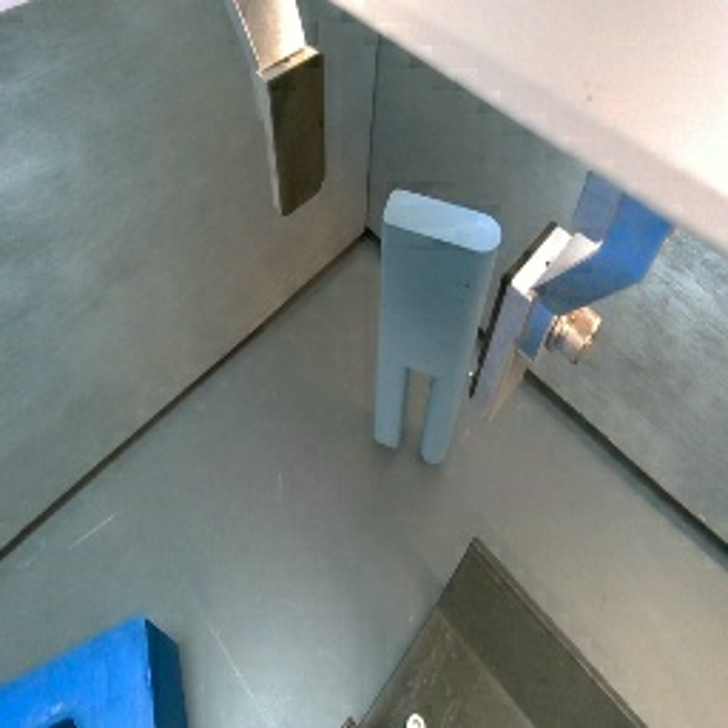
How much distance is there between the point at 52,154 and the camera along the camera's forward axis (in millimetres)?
285

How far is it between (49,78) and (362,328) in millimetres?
247

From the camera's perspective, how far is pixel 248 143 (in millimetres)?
349

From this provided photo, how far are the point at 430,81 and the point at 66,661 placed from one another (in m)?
0.39

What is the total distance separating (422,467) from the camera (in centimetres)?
31.1

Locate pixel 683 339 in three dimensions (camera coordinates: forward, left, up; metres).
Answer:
(0.286, -0.213, 0.013)

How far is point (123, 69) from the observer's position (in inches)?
11.94

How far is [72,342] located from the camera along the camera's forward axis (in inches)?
11.56

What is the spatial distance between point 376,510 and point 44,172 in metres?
0.27

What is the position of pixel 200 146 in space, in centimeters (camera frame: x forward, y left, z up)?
(33.0, 11.5, 12.4)

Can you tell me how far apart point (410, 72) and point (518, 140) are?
110mm

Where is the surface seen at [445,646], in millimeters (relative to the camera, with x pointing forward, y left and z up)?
(253, -51, -120)

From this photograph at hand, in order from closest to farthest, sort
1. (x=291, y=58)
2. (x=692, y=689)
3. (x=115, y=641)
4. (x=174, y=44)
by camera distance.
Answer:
(x=291, y=58) → (x=115, y=641) → (x=692, y=689) → (x=174, y=44)

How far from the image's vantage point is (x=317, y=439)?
1.053 ft

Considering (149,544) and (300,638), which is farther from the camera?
(149,544)

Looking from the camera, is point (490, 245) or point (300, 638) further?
point (300, 638)

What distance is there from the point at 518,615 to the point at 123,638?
20.2cm

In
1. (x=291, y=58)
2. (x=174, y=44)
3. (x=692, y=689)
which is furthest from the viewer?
(x=174, y=44)

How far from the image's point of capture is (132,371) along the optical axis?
0.31 m

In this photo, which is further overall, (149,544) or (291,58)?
(149,544)

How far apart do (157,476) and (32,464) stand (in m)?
0.08

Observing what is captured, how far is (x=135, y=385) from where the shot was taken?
0.32 metres

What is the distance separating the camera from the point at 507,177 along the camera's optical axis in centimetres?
34.2
